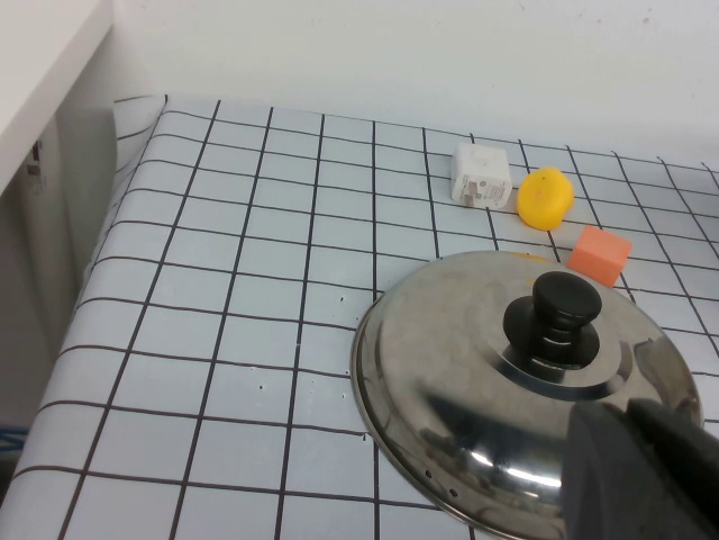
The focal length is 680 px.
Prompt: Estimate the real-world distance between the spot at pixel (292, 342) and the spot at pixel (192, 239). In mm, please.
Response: Somewhere around 120 mm.

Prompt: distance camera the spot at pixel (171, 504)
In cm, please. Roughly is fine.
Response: 32 cm or so.

